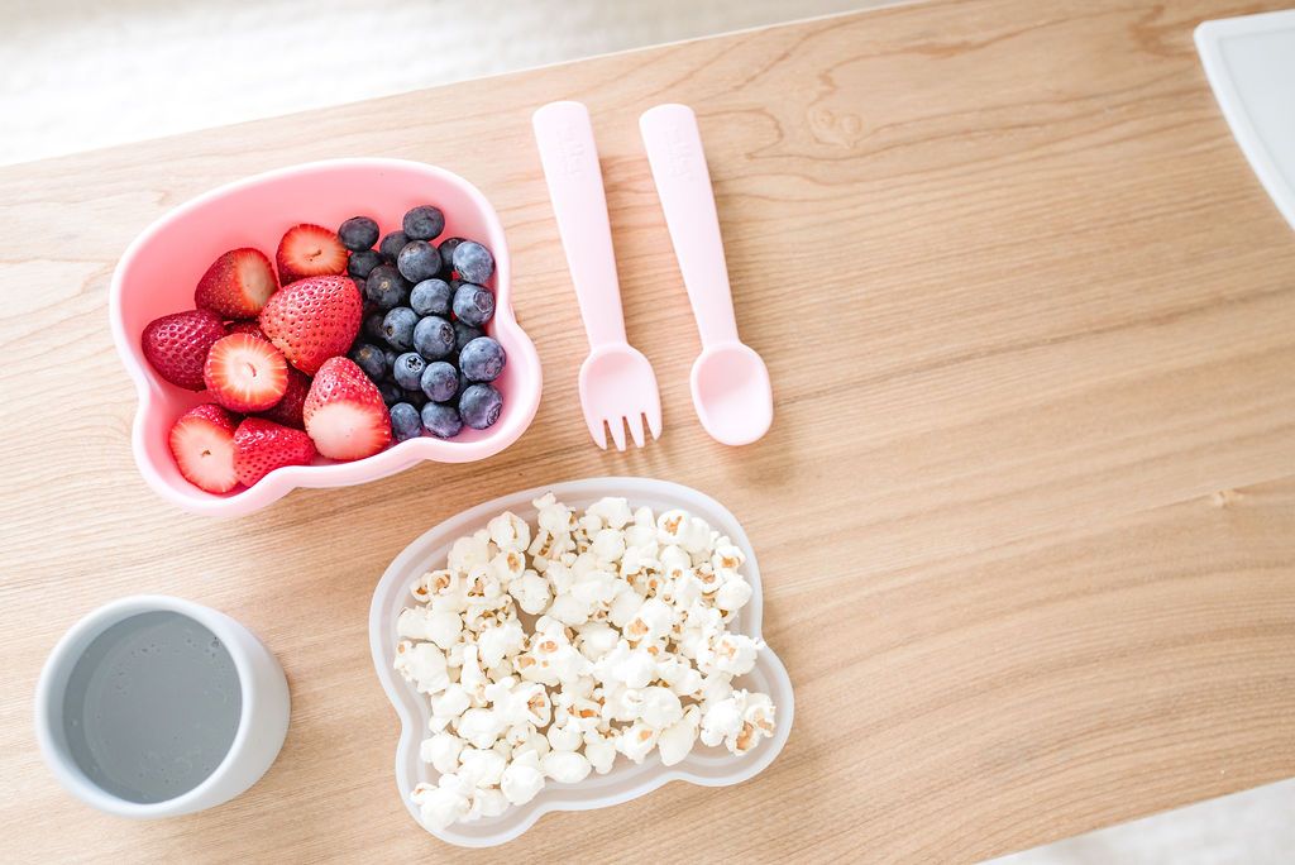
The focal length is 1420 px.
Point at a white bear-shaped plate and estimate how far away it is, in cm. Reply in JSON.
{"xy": [626, 769], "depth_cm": 55.8}
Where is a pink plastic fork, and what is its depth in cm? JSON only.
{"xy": [596, 281], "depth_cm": 57.0}
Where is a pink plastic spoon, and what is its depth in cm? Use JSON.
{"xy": [706, 281], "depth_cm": 57.6}
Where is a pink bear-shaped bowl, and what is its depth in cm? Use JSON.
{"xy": [264, 225], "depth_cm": 54.8}
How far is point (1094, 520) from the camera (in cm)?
58.7
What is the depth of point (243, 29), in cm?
72.3
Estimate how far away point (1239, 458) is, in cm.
59.4
